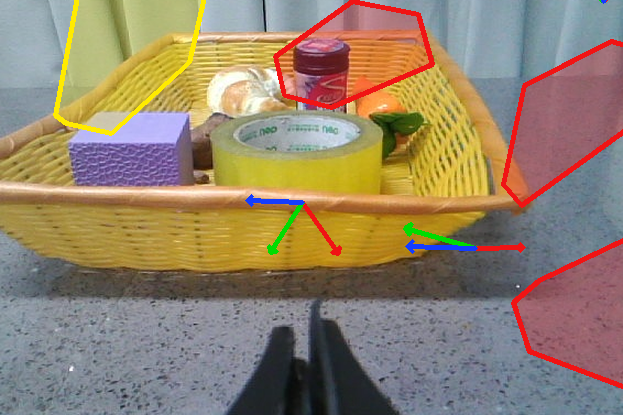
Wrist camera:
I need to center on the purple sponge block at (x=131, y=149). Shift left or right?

Easy: left.

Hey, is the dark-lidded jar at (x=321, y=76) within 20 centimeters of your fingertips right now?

No.

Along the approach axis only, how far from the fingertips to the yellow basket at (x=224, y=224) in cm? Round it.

15 centimeters or so.

